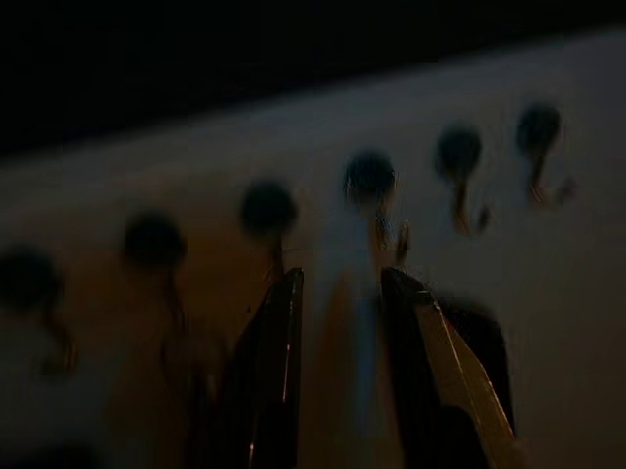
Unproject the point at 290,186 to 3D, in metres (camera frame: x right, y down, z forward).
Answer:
(-0.008, -0.017, 0.130)

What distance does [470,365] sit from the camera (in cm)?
7.5

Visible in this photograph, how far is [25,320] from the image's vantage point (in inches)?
4.58

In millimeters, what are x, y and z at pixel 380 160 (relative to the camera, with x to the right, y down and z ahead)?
(23, -27, 137)

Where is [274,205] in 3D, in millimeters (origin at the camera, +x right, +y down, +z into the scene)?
(-13, -11, 128)

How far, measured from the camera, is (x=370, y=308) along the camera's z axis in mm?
124

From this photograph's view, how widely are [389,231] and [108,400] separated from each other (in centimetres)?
10.0

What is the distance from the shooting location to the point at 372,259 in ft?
0.42

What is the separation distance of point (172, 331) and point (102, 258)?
0.03 m

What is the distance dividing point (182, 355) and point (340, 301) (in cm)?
5.0

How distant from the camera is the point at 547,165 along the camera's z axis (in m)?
0.14

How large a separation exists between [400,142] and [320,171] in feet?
0.10

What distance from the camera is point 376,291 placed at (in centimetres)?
12.6

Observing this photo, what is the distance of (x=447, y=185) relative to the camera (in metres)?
0.14

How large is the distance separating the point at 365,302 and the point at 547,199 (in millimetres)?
79

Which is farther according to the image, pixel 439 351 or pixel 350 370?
pixel 350 370

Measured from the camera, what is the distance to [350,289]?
12.5 cm

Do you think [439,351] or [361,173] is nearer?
[439,351]

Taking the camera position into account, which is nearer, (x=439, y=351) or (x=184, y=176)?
(x=439, y=351)

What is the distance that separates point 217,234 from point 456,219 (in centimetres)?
8.1

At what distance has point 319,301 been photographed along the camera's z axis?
0.12 meters
